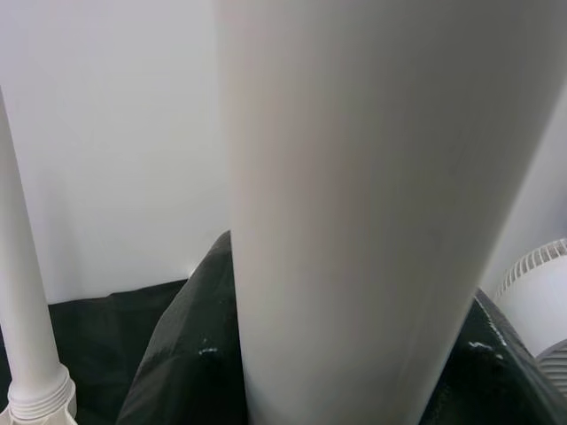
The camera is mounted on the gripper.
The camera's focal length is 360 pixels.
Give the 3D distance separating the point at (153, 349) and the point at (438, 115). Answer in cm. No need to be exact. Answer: 6
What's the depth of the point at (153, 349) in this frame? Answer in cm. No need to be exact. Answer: 6
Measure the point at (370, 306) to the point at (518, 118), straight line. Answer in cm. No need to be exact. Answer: 4
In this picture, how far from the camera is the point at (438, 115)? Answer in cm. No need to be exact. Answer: 5
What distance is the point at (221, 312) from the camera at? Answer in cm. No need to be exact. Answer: 6
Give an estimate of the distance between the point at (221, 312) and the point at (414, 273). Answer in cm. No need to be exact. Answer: 3
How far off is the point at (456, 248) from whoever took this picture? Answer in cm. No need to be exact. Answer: 6
